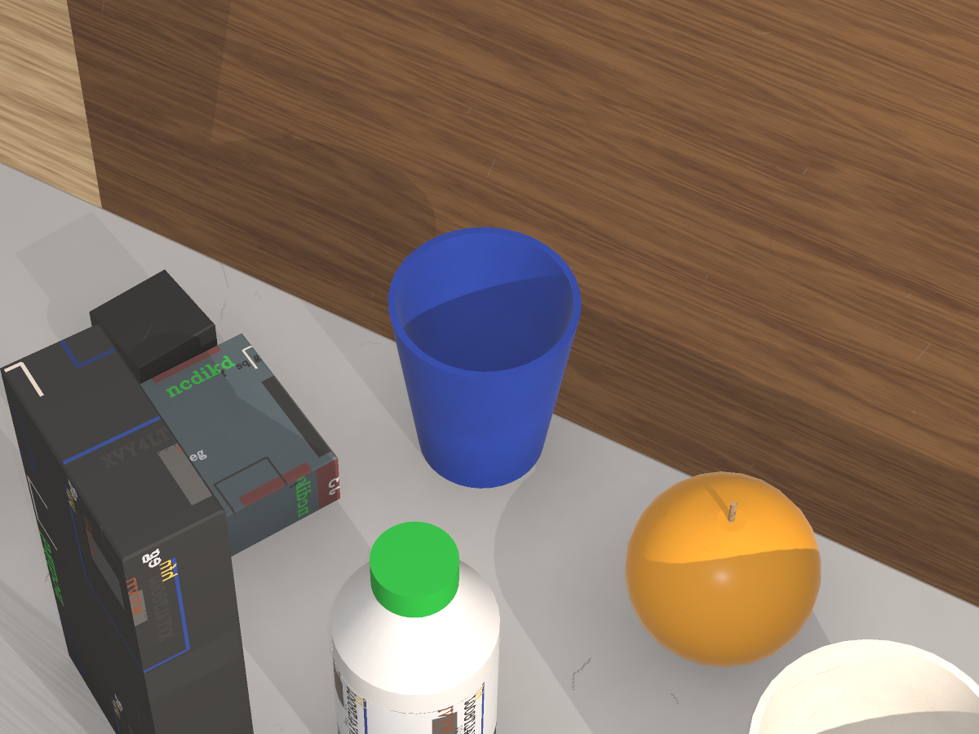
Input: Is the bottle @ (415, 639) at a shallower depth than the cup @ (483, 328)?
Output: Yep
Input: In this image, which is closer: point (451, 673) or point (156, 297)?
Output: Point (451, 673)
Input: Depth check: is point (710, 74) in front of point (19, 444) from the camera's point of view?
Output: Nope
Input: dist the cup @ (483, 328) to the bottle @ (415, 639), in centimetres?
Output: 20.2 cm
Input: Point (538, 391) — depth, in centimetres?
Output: 92.7 cm
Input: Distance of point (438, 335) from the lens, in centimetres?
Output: 97.8 cm
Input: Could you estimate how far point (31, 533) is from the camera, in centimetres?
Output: 96.6 cm
